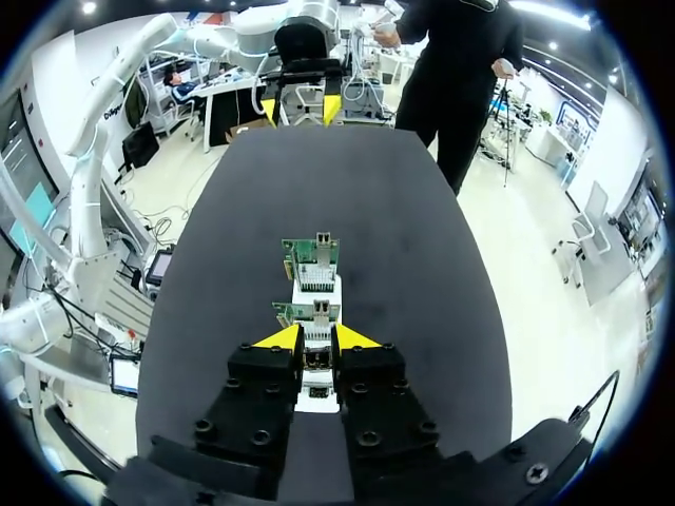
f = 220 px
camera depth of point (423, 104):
77.3 centimetres
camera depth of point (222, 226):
45.5 centimetres
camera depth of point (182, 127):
270.1 centimetres
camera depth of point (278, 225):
45.2 centimetres
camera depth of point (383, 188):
51.1 centimetres
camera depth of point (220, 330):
32.2 centimetres
